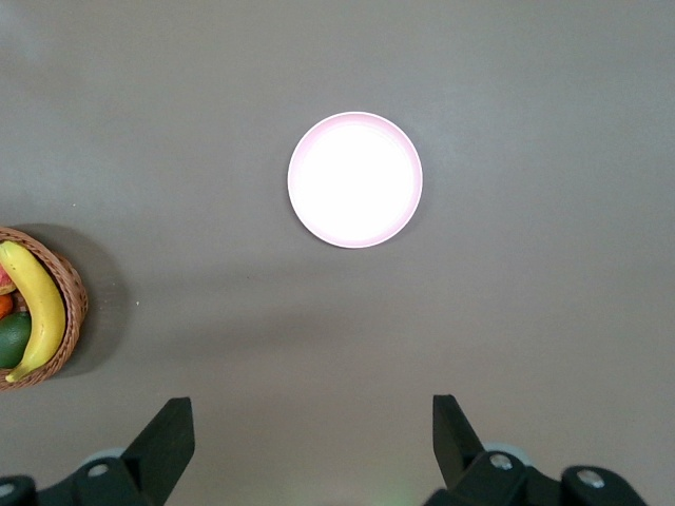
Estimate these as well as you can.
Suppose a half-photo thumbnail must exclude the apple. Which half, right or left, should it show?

Right

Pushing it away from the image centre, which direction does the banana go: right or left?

Left

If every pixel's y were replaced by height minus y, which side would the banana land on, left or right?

Left

